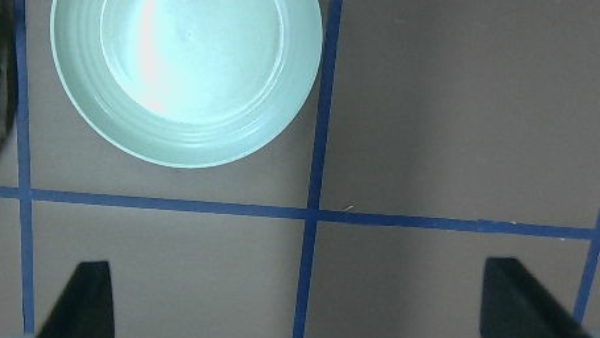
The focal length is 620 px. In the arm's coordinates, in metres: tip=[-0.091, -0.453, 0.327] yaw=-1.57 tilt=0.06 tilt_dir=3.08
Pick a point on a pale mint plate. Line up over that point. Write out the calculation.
Pale mint plate: at (185, 31)
Where the gripper would land: (277, 64)
Error right in the image ≈ -0.069 m
Error up in the image ≈ 0.026 m
Image right, in the arm's axes = (cos(yaw), sin(yaw)) = (cos(-1.57), sin(-1.57)) = (0.001, -1.000)
Image up, in the arm's axes = (-sin(yaw), cos(yaw)) = (1.000, 0.001)
Move = error right × image right + error up × image up = -0.069 × (0.001, -1.000) + 0.026 × (1.000, 0.001) = (0.026, 0.069) m
Goal = tip + move = (-0.091, -0.453) + (0.026, 0.069) = (-0.065, -0.384) m
Length of the move = √(0.026² + 0.069²) = 0.074 m
Lined up before the move (within 0.02 m)? 0.074 ≥ 0.02, so no
